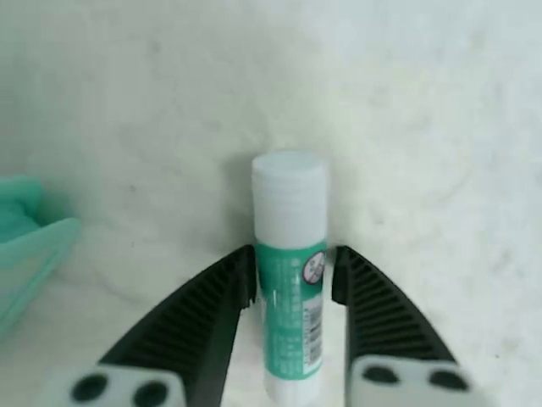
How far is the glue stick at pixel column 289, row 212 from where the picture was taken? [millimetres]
115 mm
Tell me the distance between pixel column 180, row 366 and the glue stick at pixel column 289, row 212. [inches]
2.0 in
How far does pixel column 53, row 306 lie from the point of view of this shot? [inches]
6.0 in
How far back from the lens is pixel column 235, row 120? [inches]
4.8 in
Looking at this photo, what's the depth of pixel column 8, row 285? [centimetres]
13.1 cm
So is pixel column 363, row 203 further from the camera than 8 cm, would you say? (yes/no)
Yes
